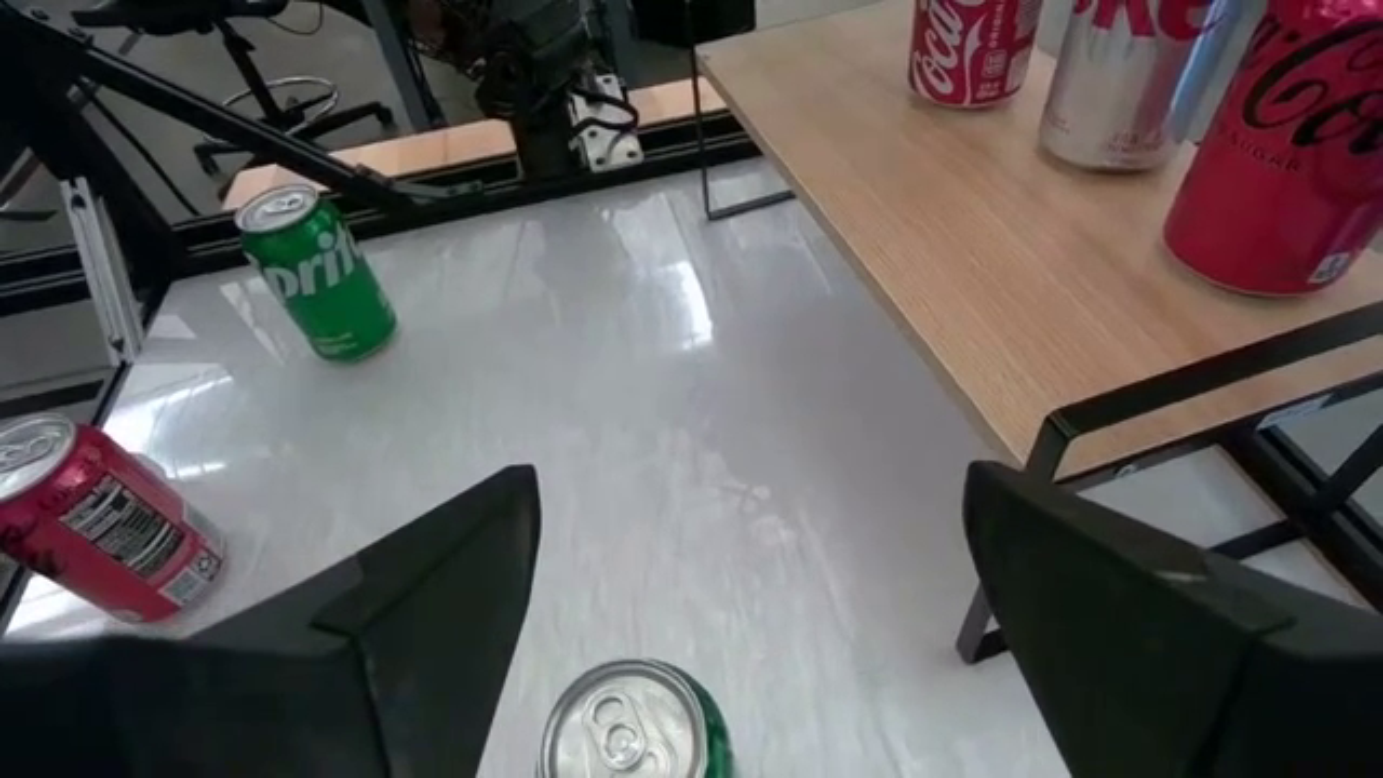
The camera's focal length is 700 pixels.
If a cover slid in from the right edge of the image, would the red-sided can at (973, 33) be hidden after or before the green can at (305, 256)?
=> before
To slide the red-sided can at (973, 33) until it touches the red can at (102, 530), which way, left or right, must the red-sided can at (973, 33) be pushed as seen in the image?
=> left
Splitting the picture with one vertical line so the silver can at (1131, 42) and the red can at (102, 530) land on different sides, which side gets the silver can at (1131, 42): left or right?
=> right
